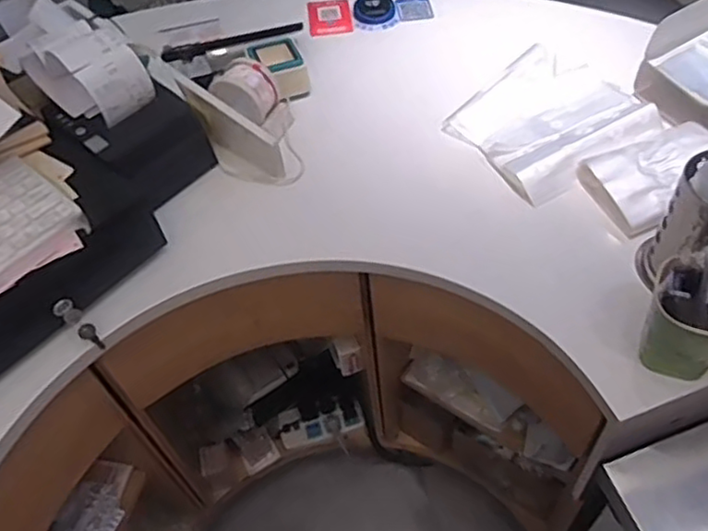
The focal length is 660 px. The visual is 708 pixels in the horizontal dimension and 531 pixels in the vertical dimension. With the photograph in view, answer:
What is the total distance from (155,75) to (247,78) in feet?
0.436

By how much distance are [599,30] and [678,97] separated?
0.645ft

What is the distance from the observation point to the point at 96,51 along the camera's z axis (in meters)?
0.876

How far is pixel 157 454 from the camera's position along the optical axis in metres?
1.174

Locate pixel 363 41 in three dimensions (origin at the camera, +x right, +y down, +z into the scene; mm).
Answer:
(18, -404, 1182)

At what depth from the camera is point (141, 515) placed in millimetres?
1241

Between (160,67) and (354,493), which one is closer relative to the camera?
(160,67)

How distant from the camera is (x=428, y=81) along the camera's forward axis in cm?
109.5

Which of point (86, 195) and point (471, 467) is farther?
point (471, 467)

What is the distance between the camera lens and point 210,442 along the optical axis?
4.516 ft

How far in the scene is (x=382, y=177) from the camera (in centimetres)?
98.6

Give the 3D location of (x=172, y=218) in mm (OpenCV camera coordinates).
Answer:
(-262, -68, 972)

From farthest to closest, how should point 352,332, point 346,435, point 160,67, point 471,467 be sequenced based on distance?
1. point 346,435
2. point 471,467
3. point 352,332
4. point 160,67

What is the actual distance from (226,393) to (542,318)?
797mm

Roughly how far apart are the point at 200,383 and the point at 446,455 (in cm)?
51.8

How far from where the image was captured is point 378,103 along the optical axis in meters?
1.079

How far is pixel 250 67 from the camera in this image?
1000mm

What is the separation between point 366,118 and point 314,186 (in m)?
0.160

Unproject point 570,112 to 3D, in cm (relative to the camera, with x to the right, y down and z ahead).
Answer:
(33.6, -23.7, 99.3)

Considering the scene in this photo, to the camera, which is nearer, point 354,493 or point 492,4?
point 492,4

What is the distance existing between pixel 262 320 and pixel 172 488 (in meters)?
0.441

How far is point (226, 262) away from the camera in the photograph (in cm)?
93.0

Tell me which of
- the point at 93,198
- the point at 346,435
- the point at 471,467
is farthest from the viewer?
the point at 346,435
